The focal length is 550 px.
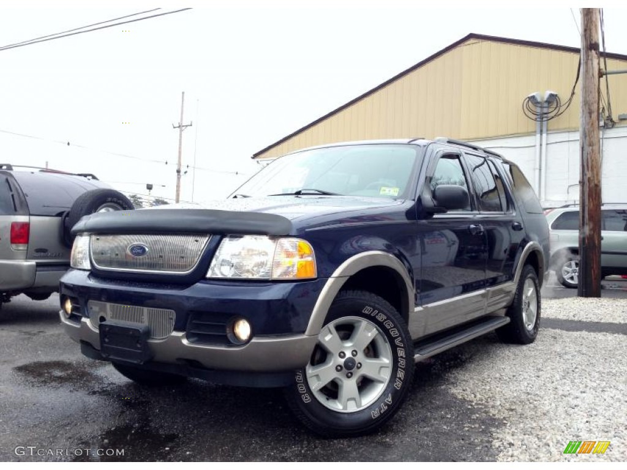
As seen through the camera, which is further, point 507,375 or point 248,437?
point 507,375

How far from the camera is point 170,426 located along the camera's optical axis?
3154 mm

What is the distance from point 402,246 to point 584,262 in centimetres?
756

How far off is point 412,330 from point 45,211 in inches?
176

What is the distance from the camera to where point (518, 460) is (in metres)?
2.71

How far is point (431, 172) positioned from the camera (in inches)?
154

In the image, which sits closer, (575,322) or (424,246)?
(424,246)

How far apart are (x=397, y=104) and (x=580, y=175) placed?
37.3ft

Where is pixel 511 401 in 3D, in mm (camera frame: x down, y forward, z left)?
(1077, 3590, -1284)

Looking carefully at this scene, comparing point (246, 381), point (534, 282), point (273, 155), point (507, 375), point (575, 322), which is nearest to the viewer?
point (246, 381)

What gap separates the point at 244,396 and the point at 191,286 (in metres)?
1.30

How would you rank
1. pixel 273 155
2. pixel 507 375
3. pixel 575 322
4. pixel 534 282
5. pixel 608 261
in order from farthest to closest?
pixel 273 155
pixel 608 261
pixel 575 322
pixel 534 282
pixel 507 375

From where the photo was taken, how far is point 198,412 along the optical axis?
338 centimetres

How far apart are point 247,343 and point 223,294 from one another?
0.83 feet

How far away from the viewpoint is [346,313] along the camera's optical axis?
2.91m

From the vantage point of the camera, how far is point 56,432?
306 cm

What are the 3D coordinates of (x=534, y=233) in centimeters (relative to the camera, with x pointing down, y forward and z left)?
(-2, 558, -223)

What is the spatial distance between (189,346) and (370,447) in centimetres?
106

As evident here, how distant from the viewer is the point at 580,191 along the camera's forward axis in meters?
9.75

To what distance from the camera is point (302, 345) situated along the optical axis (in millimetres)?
2648

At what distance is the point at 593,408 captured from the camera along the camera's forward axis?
3.44 m

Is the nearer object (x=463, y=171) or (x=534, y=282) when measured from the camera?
(x=463, y=171)

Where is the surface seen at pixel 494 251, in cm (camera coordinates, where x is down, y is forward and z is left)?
(13, 456, -149)
